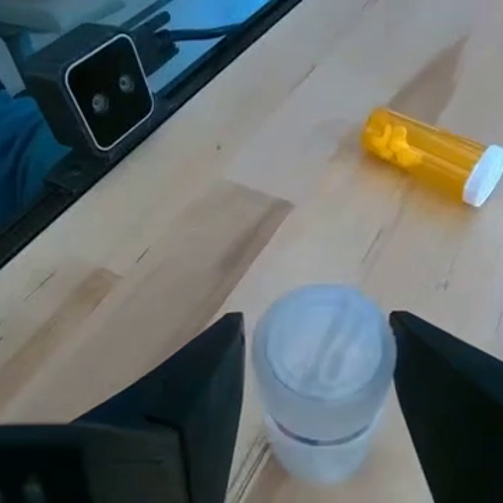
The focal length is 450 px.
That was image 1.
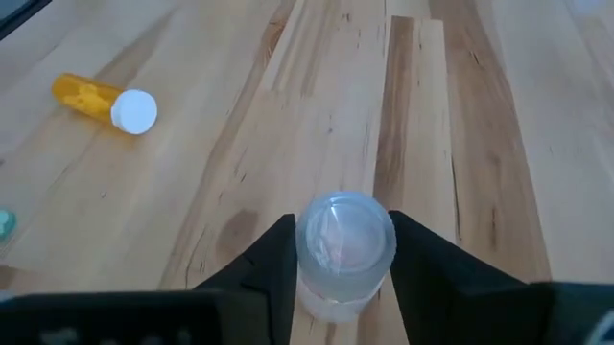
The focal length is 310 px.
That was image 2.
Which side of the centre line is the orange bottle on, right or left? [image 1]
right
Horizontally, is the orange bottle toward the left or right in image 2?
left
